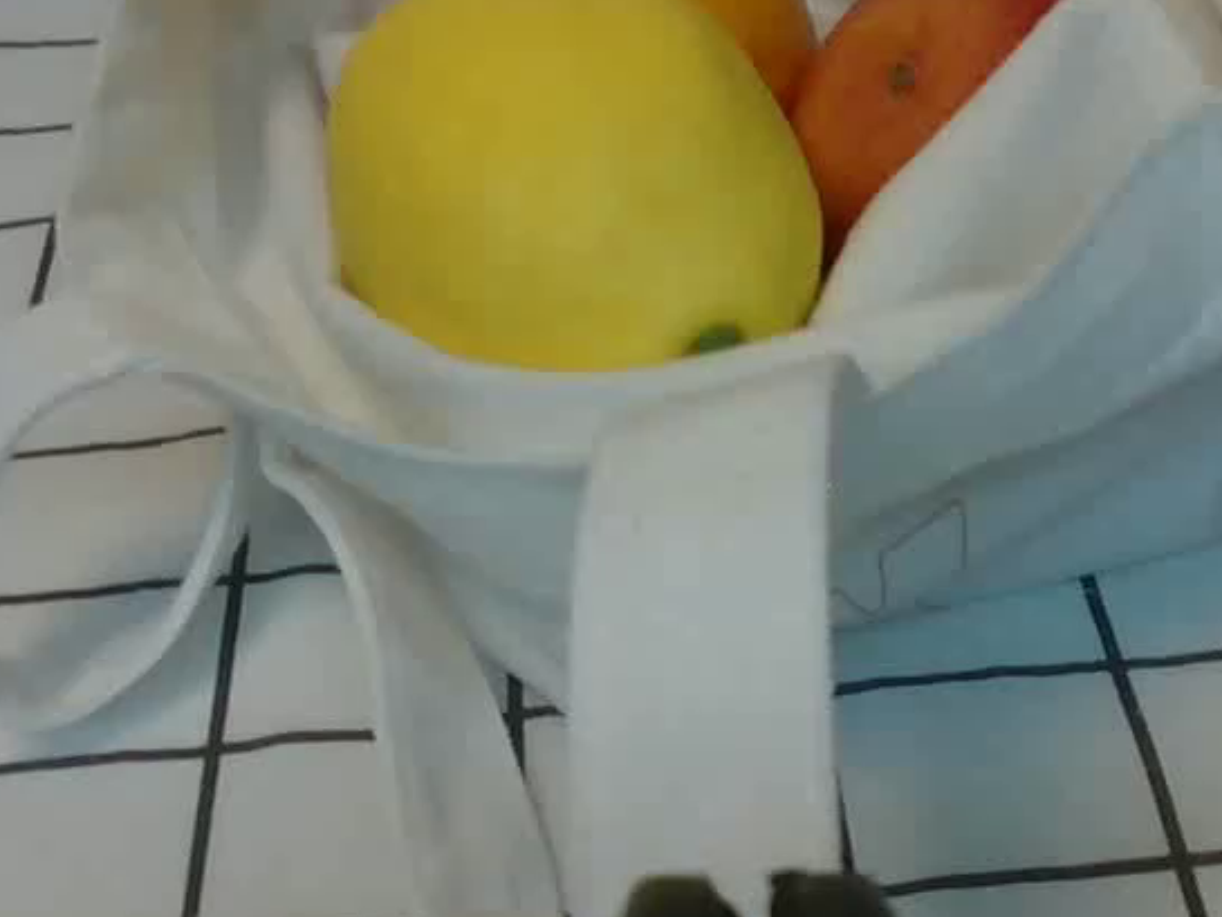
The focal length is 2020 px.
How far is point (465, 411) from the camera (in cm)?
25.3
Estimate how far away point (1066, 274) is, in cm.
25.1
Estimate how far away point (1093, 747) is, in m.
0.30
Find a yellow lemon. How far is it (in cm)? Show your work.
Location: (575, 198)
Edges: (328, 159), (801, 159)
Apparent span = 801 - 328 = 473 px
True span ~ 6.4 cm
Distance from the camera = focal length * true span / apparent span = 2020 * 6.4 / 473 = 27.3 cm
